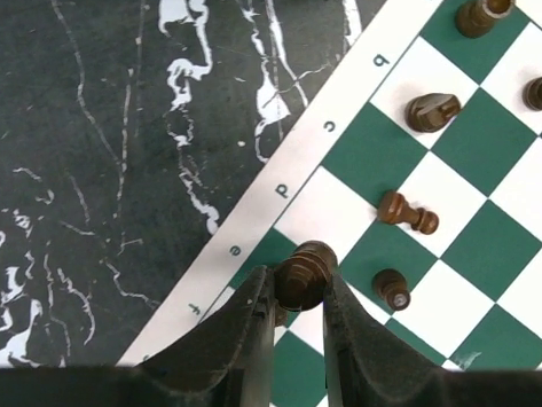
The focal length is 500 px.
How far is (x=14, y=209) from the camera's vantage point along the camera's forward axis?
0.815 feet

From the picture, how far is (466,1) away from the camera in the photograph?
0.216 meters

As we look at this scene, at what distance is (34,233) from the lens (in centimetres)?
24.9

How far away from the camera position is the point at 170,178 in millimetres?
241

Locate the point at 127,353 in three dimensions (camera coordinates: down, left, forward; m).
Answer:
(0.076, 0.072, 0.251)

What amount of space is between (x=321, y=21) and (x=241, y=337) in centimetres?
17.5

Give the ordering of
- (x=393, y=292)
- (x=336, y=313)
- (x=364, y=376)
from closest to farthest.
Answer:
(x=364, y=376) < (x=336, y=313) < (x=393, y=292)

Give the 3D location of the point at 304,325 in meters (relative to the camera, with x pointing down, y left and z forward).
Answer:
(0.060, -0.017, 0.244)

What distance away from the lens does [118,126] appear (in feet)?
0.787

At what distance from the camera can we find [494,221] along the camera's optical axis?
0.230m

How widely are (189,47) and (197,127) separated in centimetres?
3.6

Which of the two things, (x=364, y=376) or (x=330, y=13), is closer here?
(x=364, y=376)

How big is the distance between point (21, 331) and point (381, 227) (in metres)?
0.188

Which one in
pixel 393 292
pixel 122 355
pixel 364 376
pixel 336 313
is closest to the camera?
pixel 364 376

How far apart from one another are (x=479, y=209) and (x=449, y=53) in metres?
0.074

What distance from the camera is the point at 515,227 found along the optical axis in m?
0.230

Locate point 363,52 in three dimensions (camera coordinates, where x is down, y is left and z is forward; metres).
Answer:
(-0.069, -0.043, 0.226)

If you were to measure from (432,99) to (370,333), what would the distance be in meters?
0.137

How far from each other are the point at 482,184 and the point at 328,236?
0.078 m

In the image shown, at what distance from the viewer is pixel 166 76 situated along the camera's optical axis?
0.773ft

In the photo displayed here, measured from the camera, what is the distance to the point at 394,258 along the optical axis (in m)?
0.236

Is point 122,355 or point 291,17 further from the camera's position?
point 122,355

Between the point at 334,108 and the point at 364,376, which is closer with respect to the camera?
the point at 364,376
